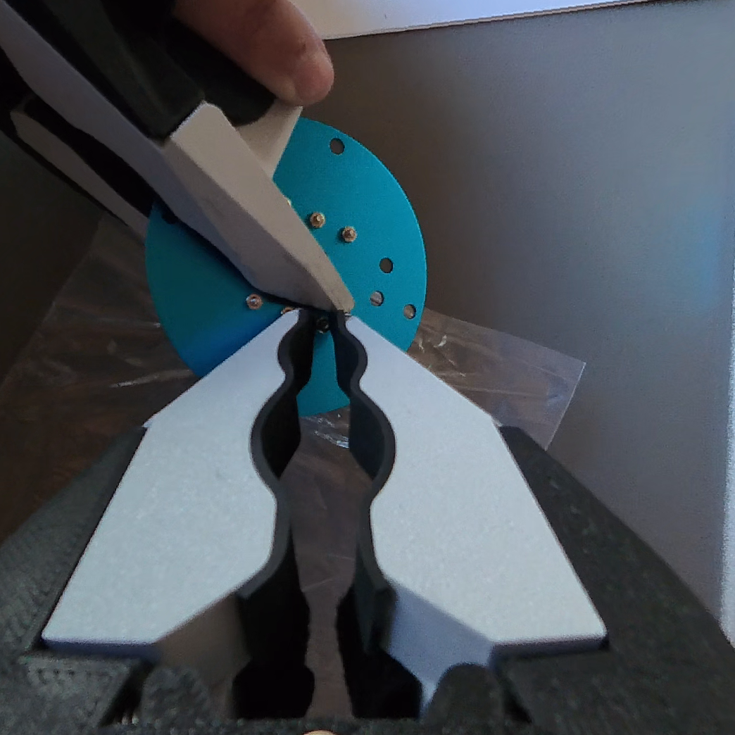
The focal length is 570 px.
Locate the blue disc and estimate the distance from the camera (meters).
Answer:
(361,207), 0.161 meters

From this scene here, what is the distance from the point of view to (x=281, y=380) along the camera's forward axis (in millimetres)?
105

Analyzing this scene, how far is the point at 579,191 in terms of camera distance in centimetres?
24.6

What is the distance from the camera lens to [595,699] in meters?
0.059

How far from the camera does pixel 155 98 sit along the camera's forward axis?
0.109 m

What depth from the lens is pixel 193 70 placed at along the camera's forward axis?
0.125 m

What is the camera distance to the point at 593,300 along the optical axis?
0.793 ft

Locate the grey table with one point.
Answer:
[606,155]

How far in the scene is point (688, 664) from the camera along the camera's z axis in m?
0.063

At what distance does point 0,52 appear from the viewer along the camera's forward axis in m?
0.123
